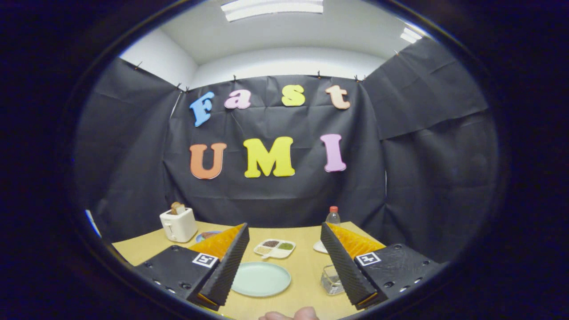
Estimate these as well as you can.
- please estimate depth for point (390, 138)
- 87.7 centimeters
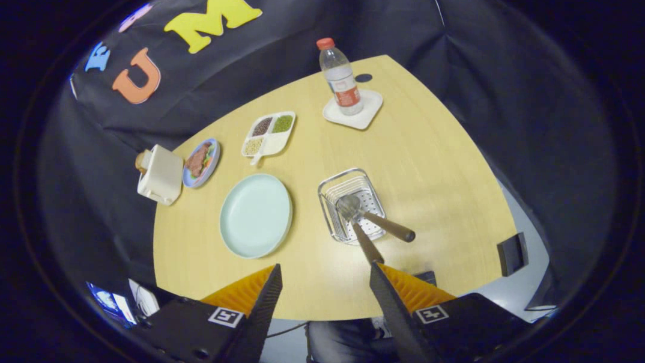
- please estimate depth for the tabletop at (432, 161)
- 32.4 centimeters
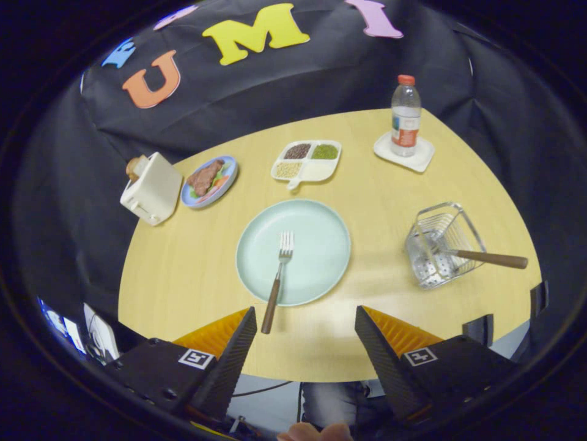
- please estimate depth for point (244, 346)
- 9.7 centimeters
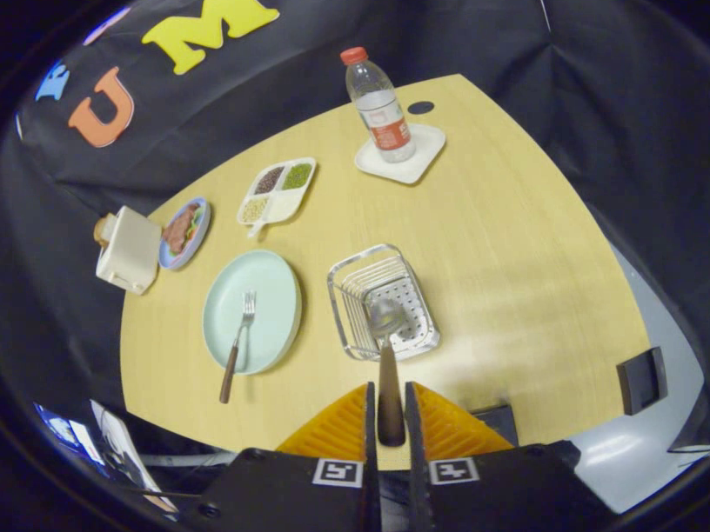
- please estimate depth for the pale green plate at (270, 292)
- 40.5 centimeters
